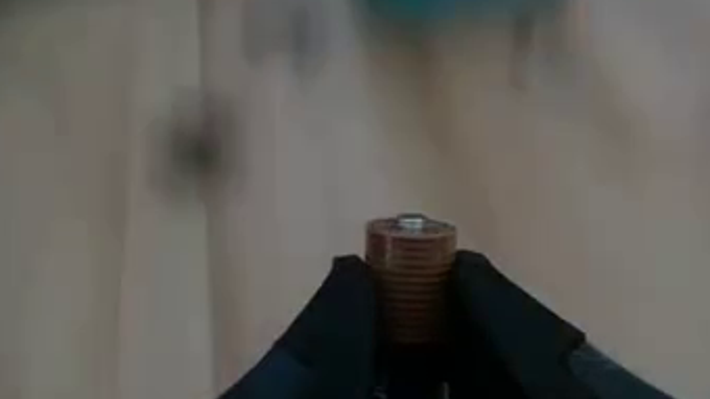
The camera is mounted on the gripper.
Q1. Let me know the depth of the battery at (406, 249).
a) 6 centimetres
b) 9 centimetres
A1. b) 9 centimetres

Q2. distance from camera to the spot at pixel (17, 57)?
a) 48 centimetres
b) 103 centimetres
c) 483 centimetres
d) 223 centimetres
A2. a) 48 centimetres

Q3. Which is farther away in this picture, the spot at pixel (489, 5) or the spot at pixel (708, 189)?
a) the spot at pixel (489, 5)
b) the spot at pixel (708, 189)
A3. a) the spot at pixel (489, 5)

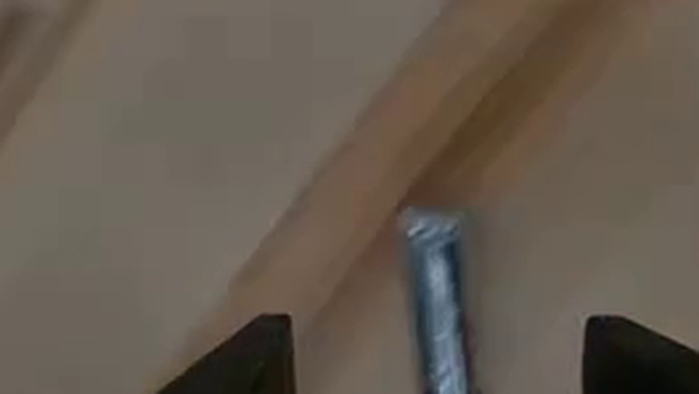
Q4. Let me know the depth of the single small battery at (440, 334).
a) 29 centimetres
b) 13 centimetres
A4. b) 13 centimetres

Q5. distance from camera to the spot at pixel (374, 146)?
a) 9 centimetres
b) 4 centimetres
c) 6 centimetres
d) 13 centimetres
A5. d) 13 centimetres

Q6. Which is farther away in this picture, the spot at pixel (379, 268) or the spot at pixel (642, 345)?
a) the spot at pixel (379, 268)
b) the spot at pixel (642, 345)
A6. a) the spot at pixel (379, 268)

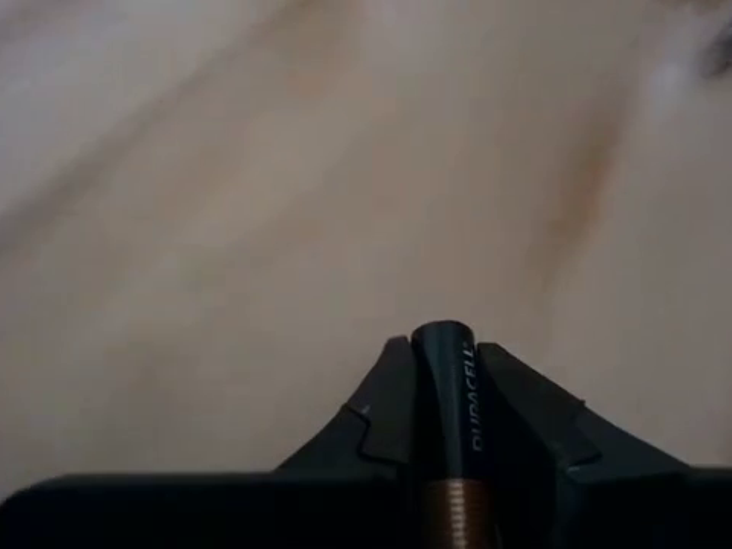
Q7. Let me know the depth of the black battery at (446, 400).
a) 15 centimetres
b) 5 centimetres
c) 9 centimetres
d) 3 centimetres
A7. c) 9 centimetres

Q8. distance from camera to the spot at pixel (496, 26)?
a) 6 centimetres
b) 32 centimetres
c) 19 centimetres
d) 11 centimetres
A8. c) 19 centimetres

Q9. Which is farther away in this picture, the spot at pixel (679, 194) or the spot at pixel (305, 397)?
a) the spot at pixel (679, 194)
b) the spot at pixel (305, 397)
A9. a) the spot at pixel (679, 194)

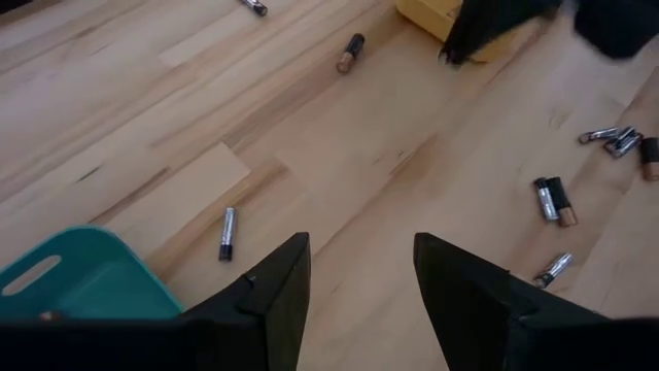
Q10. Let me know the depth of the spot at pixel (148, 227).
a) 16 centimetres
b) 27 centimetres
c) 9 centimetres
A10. b) 27 centimetres

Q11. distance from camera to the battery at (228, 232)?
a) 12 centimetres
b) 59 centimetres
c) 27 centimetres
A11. c) 27 centimetres

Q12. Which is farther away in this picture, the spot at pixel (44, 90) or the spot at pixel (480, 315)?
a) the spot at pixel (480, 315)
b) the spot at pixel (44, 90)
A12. b) the spot at pixel (44, 90)

